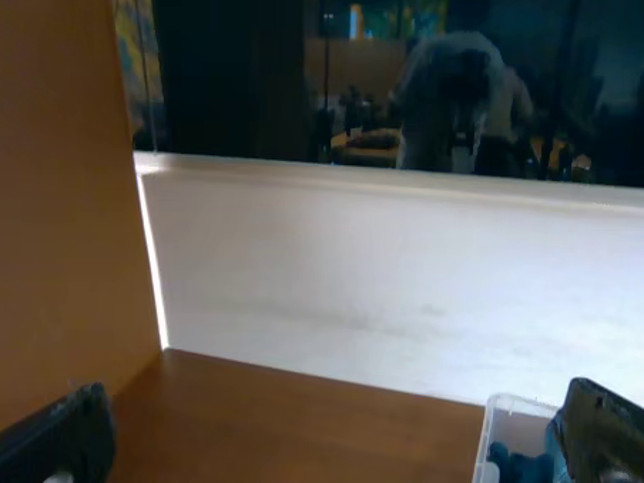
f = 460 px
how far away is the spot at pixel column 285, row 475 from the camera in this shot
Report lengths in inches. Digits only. 26.2
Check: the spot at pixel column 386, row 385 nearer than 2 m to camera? Yes
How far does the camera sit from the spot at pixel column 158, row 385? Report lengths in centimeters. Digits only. 85.4
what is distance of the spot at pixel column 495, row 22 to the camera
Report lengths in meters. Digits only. 0.667
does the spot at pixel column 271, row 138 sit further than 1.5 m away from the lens No
